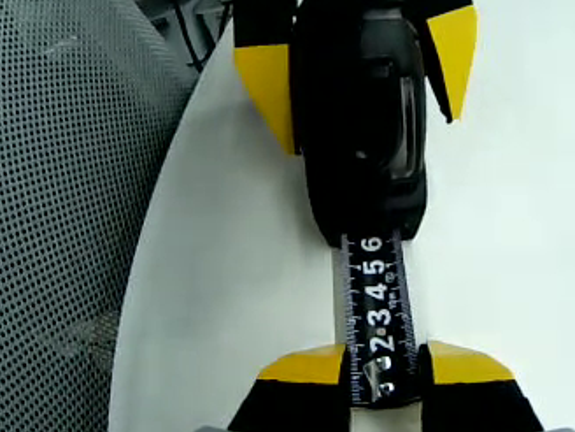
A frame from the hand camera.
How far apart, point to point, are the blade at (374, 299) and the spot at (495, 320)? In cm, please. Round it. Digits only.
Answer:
5
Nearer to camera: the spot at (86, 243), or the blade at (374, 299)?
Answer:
blade at (374, 299)
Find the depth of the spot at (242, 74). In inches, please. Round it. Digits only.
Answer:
5
